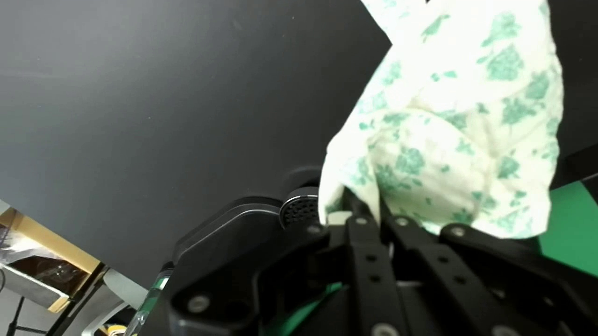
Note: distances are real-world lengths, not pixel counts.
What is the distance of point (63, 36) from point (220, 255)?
301 mm

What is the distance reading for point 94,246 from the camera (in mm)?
612

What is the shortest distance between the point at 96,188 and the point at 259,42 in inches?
13.86

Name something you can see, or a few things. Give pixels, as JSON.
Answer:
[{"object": "white cloth", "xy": [448, 139]}]

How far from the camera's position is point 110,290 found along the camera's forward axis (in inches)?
58.72

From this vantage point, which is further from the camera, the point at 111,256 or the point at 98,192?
the point at 111,256

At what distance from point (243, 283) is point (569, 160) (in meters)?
0.385

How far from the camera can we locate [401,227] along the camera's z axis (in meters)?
0.123

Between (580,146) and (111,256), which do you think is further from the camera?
(111,256)

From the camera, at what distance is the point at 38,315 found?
1.663 metres

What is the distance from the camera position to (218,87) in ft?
1.182

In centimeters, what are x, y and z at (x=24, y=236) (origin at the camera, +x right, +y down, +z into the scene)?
(-101.0, 24.4, 125.5)

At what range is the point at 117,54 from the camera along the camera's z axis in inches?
14.01

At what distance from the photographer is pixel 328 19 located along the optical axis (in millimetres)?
300

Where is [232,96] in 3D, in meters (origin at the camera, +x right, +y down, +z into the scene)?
(-0.072, -0.078, 0.365)

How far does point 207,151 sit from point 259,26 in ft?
0.562

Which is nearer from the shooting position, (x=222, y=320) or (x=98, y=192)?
(x=222, y=320)

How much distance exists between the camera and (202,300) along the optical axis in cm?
8.6
